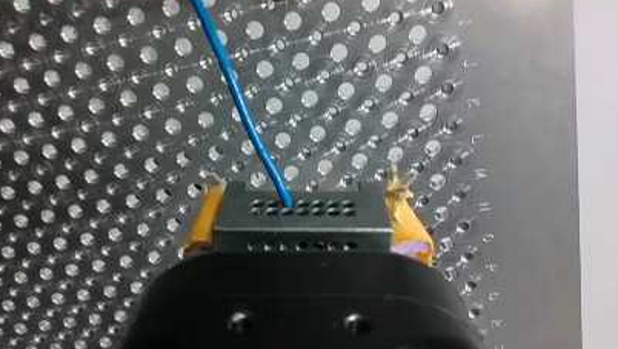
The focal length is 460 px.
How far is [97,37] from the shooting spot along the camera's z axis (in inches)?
9.81

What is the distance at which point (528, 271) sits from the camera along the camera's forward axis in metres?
0.276

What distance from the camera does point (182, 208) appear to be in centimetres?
28.3

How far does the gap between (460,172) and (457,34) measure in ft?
0.244

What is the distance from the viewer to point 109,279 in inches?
12.01

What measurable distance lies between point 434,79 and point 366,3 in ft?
0.170

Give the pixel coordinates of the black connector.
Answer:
[303, 225]

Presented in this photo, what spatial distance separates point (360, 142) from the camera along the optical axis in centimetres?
25.6

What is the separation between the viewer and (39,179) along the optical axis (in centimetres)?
28.3

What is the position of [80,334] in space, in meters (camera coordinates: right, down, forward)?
(-0.162, 0.113, 0.324)

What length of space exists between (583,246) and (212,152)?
0.220m

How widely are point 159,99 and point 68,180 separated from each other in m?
0.084

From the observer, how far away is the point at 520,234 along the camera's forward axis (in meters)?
0.268

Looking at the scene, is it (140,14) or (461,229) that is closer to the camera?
(140,14)

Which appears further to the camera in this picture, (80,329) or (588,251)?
(80,329)

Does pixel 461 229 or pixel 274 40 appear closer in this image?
pixel 274 40

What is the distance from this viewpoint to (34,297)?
1.049 feet

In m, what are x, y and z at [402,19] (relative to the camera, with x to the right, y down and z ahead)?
(0.046, -0.078, 0.232)
